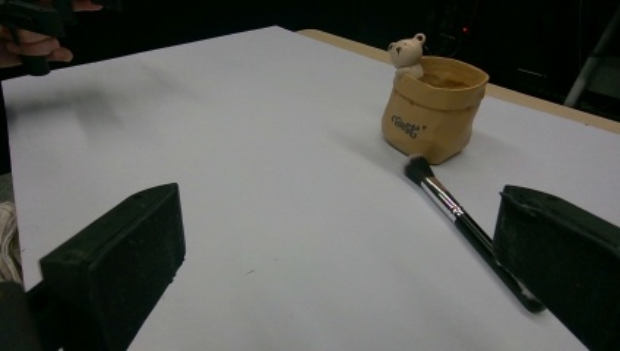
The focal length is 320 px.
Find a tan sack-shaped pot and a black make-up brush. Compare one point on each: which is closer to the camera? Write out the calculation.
Tan sack-shaped pot: at (435, 108), depth ≈ 26.5 cm
Black make-up brush: at (461, 218), depth ≈ 23.3 cm
Depths: 23.3 < 26.5
Answer: black make-up brush
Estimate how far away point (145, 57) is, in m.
0.556
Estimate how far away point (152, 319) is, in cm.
18.7
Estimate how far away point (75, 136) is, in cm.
35.1
